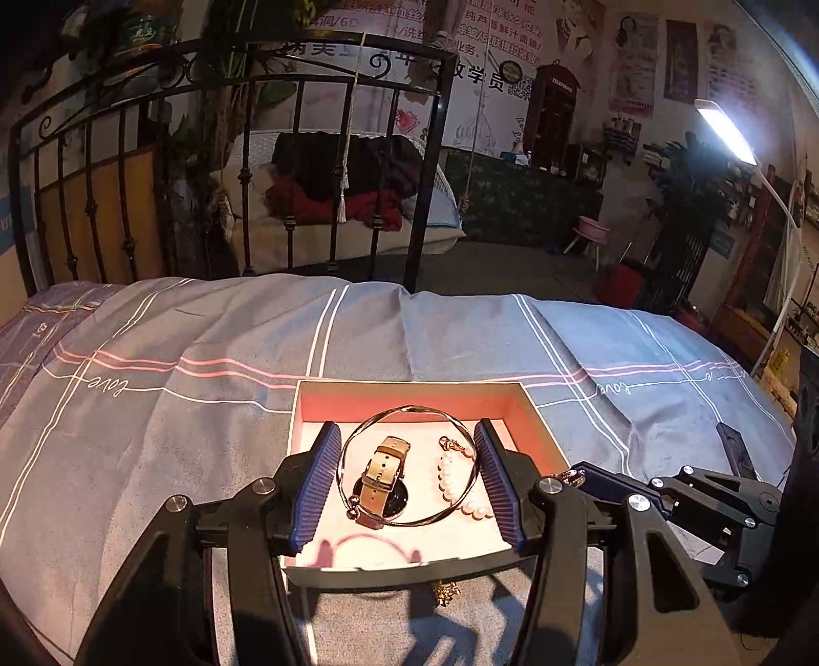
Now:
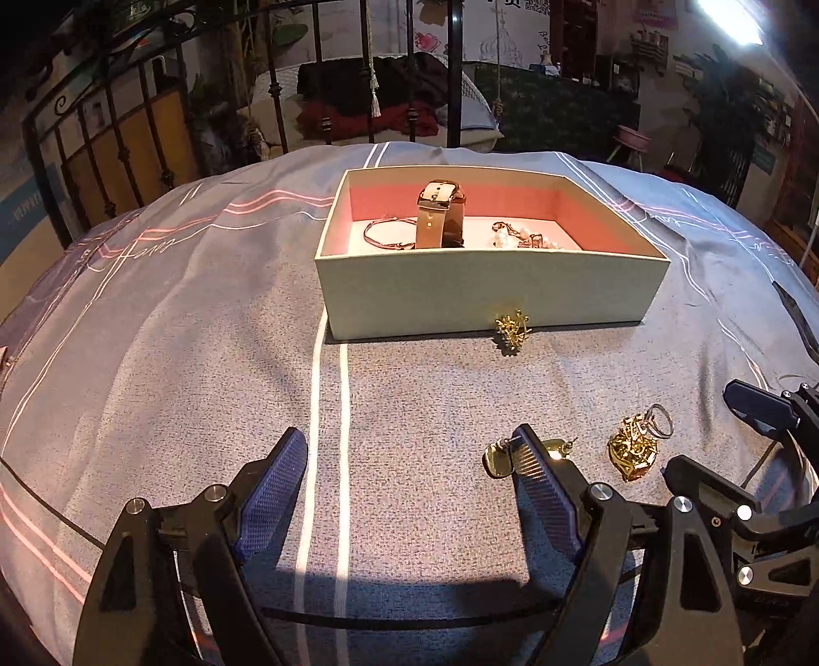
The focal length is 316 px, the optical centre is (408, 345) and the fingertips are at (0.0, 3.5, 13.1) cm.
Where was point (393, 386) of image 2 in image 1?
[346, 633]
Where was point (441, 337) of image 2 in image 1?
[382, 591]
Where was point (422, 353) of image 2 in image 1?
[367, 607]
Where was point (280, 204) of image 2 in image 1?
[232, 380]
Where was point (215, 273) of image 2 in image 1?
[174, 468]
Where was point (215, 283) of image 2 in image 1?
[176, 484]
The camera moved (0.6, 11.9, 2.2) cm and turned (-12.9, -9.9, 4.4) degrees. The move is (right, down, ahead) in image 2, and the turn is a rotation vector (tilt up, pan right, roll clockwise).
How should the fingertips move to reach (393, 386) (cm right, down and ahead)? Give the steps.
Match in image 1: (346, 633)
Lens distortion: too large to triangulate
Depth by eye ≈ 13.9 cm
Right of the camera = (x - centre x) · depth / focal length = (393 - 408) · 13.9 / 316 = -0.7 cm
Down from the camera = (y - centre y) · depth / focal length = (386 - 345) · 13.9 / 316 = 1.8 cm
From the fingertips = (right, down, depth) - fingertips = (-0.7, 1.8, 13.9) - (0.0, 3.5, 13.1) = (-0.7, -1.7, 0.8) cm
Between the fingers? maybe
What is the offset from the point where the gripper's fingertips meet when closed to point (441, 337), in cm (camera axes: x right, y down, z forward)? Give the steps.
Match in image 1: (382, 591)
Lens distortion: too large to triangulate
Depth by eye ≈ 15.9 cm
Right of the camera = (x - centre x) · depth / focal length = (441 - 408) · 15.9 / 316 = 1.7 cm
Down from the camera = (y - centre y) · depth / focal length = (337 - 345) · 15.9 / 316 = -0.4 cm
From the fingertips = (right, down, depth) - fingertips = (1.7, -0.4, 15.9) - (0.0, 3.5, 13.1) = (1.7, -3.9, 2.8) cm
Between the fingers? no
